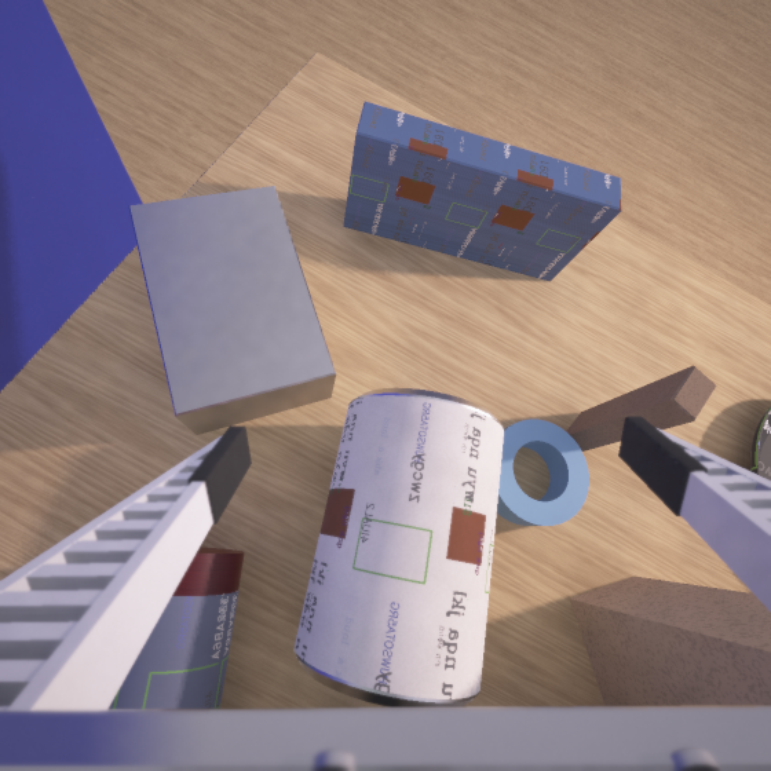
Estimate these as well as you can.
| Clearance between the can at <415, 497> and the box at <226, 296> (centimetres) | 1.5 |
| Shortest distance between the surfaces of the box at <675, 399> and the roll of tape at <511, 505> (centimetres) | 0.6 |
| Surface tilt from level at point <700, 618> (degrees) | 90 |
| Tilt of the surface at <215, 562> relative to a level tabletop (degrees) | 40 |
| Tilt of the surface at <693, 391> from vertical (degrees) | 90 |
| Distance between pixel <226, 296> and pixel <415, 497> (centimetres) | 12.8 |
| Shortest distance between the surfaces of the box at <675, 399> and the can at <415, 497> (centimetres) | 5.9 |
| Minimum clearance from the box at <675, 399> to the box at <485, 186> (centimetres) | 9.1 |
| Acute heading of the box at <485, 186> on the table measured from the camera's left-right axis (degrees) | 10 |
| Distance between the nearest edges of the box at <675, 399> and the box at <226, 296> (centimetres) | 13.8 |
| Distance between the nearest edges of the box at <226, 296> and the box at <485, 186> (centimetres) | 4.1 |
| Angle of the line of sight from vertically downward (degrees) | 21 |
